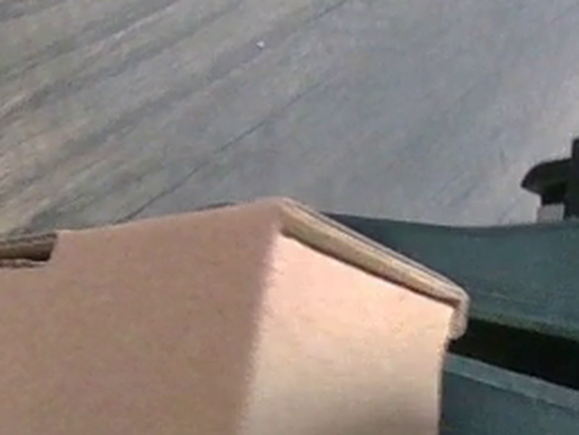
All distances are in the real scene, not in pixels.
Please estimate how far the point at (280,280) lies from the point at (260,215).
0.7 cm
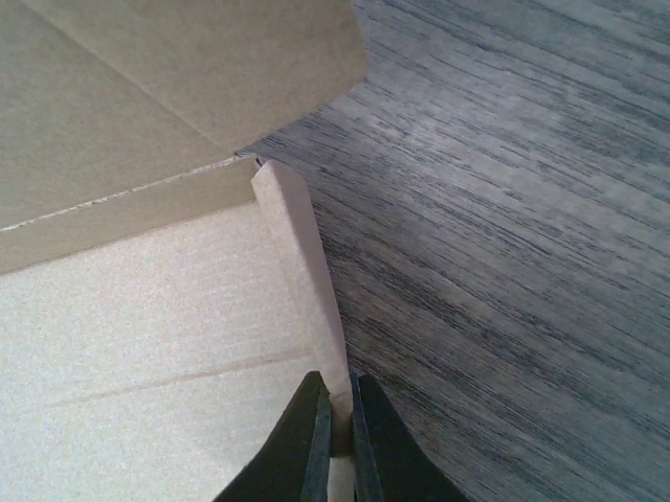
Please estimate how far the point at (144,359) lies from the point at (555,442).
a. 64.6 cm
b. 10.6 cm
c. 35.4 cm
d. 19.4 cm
b
